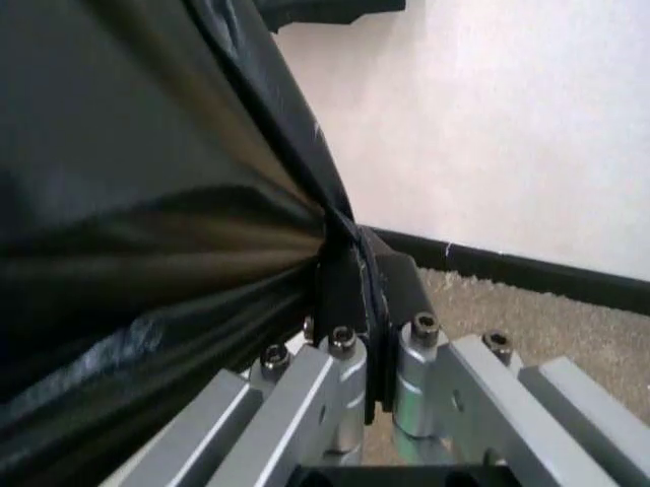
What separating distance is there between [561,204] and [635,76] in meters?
0.14

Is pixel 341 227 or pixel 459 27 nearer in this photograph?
pixel 341 227

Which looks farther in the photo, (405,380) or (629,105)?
(629,105)

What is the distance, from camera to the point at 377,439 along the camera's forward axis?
0.42 meters

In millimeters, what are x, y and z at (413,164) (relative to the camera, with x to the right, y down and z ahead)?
(129, -85, 475)

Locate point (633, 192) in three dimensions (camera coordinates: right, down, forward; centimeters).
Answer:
(36.9, -4.5, 39.3)

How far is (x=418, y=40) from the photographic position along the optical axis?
36.7 cm

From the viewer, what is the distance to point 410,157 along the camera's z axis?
18.44 inches

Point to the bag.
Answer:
[132,212]

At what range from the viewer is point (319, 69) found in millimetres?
433

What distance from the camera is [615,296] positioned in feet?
1.62

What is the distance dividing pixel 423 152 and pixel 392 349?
0.40m

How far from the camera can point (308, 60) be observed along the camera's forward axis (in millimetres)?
430

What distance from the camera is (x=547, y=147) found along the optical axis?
0.39 meters

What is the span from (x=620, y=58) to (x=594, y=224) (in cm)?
18.3

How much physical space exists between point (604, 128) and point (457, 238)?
0.22 meters

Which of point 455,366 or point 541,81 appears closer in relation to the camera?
point 455,366

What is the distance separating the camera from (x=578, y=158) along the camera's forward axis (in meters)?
0.39
